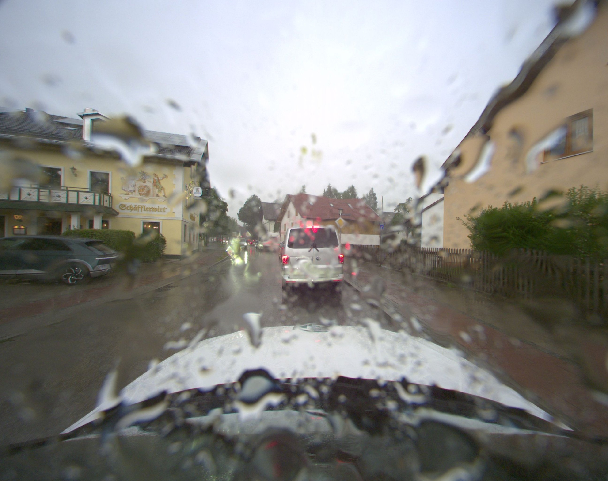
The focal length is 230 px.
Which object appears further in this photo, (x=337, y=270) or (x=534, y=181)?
(x=534, y=181)

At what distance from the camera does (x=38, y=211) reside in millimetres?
13181

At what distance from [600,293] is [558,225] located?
1.21 meters

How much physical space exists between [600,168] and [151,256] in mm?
19021

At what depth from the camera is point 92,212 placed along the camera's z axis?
12.9 metres

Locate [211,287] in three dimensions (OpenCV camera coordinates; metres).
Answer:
(-3.20, 1.57, 7.49)

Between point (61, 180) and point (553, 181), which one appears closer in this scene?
point (553, 181)

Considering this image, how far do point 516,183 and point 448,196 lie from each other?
272 centimetres

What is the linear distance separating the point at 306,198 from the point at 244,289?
34.8 meters

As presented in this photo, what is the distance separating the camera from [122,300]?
632 cm

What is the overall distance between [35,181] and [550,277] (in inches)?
884

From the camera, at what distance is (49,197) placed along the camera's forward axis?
12.3 meters

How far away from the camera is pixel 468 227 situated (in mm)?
6003

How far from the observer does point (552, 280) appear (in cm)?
421

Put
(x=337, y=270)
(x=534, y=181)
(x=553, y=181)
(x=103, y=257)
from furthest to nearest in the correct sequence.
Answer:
(x=103, y=257) → (x=534, y=181) → (x=553, y=181) → (x=337, y=270)

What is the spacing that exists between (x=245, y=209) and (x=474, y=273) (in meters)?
78.5

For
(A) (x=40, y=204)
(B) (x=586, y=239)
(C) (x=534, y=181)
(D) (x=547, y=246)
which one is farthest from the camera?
(A) (x=40, y=204)

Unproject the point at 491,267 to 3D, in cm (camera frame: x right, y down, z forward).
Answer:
(433, 67, 538)

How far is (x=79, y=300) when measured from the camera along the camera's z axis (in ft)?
20.4

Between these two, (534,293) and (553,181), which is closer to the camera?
(534,293)

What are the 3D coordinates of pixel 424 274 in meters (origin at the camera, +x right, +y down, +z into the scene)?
(4.10, 1.25, 8.06)

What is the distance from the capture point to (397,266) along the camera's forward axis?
10.1 m

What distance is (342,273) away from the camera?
21.2ft
